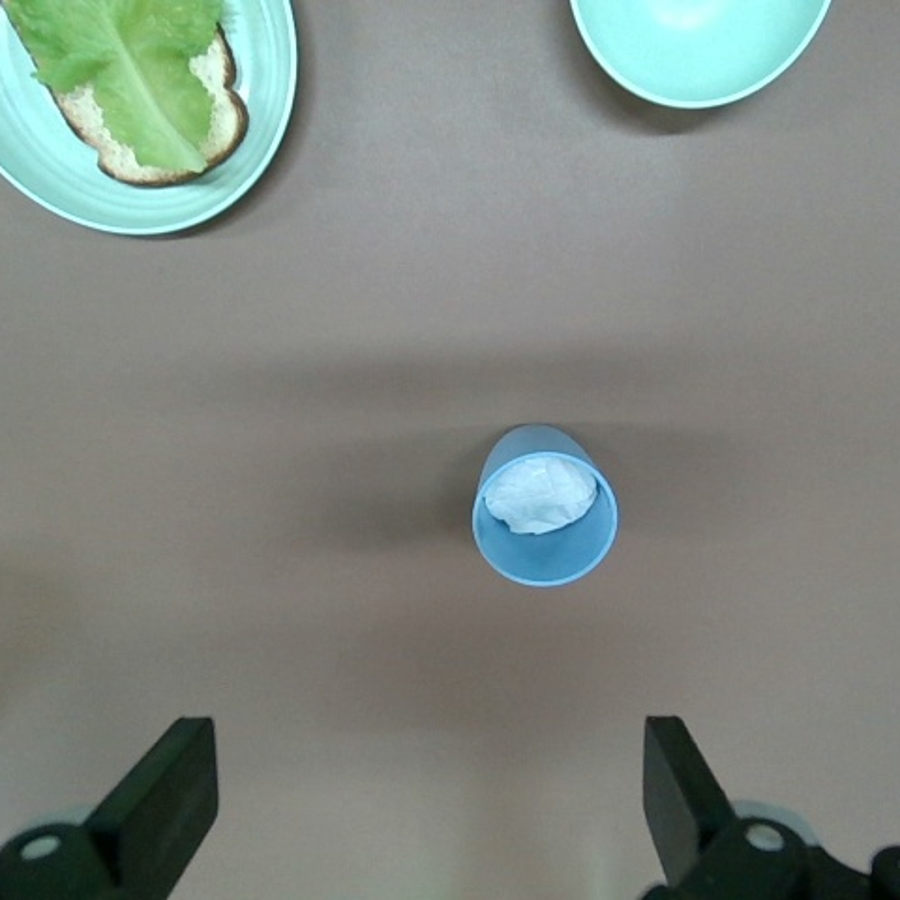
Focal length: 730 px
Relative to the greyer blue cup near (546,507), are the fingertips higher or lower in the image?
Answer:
lower
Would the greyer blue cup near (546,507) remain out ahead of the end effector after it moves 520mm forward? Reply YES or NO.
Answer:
NO
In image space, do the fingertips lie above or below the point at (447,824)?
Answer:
above
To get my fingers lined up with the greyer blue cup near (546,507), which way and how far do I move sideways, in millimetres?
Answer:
right by 52mm
